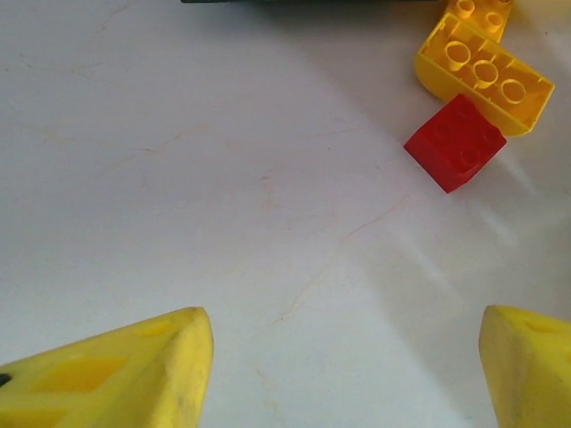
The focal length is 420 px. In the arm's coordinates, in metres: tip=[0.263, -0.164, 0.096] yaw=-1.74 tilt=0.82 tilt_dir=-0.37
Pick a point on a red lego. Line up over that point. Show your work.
Red lego: at (455, 143)
Spot straight below the gripper: (304, 326)
Gap right in the picture: about 0.062 m
Gap up in the picture: about 0.075 m
Picture right, in the arm's axes = (cos(yaw), sin(yaw)) = (cos(-1.74), sin(-1.74)) = (-0.168, -0.986)
Picture up, in the arm's axes = (-sin(yaw), cos(yaw)) = (0.986, -0.168)
Move = gap right * picture right + gap up * picture up = 0.062 * (-0.168, -0.986) + 0.075 * (0.986, -0.168) = (0.064, -0.074) m
Target = tip + move = (0.263, -0.164) + (0.064, -0.074) = (0.327, -0.238) m
Length of the move = sqrt(0.064^2 + (-0.074)^2) = 0.098 m
Lined up before moving (within 0.02 m)? 0.098 >= 0.02, so no
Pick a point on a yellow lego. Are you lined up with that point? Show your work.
Yellow lego: at (484, 79)
Spot straight below the gripper: (304, 326)
Gap right in the picture: about 0.081 m
Gap up in the picture: about 0.109 m
Picture right, in the arm's axes = (cos(yaw), sin(yaw)) = (cos(-1.74), sin(-1.74)) = (-0.168, -0.986)
Picture up, in the arm's axes = (-sin(yaw), cos(yaw)) = (0.986, -0.168)
Move = gap right * picture right + gap up * picture up = 0.081 * (-0.168, -0.986) + 0.109 * (0.986, -0.168) = (0.094, -0.098) m
Target = tip + move = (0.263, -0.164) + (0.094, -0.098) = (0.357, -0.262) m
Length of the move = sqrt(0.094^2 + (-0.098)^2) = 0.136 m
Lined up (within 0.02 m)? 0.136 >= 0.02, so no
